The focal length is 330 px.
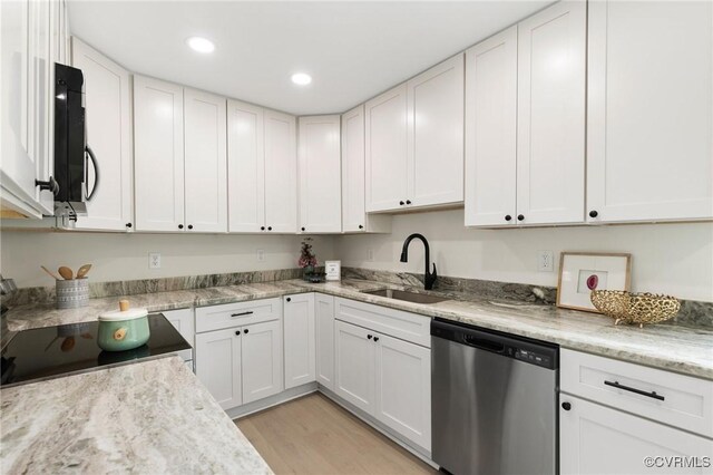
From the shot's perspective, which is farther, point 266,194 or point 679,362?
point 266,194

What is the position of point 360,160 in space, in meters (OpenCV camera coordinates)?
(0.03, -0.66, 2.82)

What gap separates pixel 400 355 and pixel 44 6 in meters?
2.04

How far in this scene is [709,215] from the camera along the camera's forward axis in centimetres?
122

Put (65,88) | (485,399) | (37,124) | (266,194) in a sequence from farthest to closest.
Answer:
1. (266,194)
2. (485,399)
3. (65,88)
4. (37,124)

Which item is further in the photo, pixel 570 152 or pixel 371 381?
pixel 371 381

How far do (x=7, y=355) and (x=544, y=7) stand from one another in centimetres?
271

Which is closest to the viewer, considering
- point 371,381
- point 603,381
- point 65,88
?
point 65,88

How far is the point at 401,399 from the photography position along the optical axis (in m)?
2.02

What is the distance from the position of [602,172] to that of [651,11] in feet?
2.11

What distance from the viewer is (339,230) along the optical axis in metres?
3.01

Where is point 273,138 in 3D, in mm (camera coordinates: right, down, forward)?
(-728, -865, 2912)

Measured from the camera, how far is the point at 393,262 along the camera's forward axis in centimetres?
294

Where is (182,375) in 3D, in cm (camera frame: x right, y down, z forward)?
(-52, 41, 99)

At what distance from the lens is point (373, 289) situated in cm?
261

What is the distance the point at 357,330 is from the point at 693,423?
168 centimetres

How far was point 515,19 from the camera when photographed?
5.70 ft

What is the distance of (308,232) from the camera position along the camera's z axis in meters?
3.05

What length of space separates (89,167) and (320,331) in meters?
1.88

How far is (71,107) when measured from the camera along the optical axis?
945 millimetres

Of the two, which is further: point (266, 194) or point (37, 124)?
point (266, 194)

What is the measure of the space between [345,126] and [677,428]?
108 inches

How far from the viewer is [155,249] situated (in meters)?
2.60
